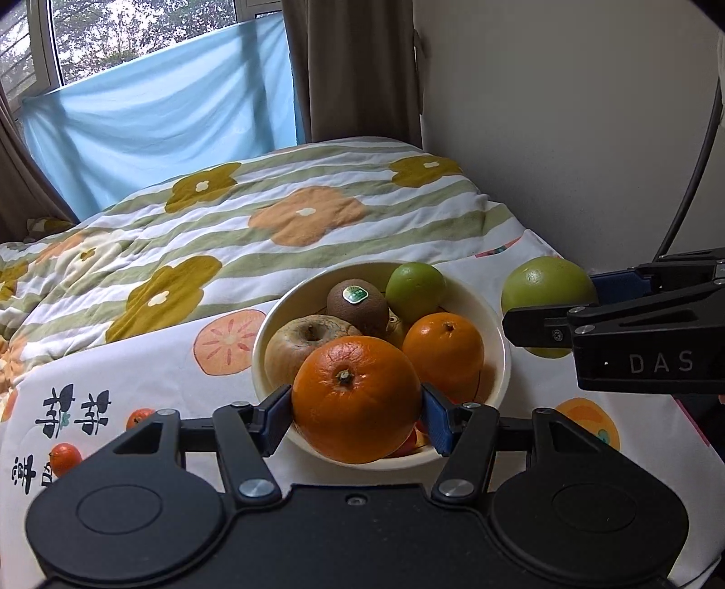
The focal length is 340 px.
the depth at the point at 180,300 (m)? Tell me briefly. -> Roughly 0.621 m from the viewpoint.
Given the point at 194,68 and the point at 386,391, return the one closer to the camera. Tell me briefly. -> The point at 386,391, I think.
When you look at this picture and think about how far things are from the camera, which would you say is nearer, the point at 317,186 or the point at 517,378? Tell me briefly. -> Going with the point at 517,378.
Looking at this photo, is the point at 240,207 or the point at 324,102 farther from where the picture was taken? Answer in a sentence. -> I'd go with the point at 324,102.
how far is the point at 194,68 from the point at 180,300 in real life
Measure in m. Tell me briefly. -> Best guess: 1.129 m.
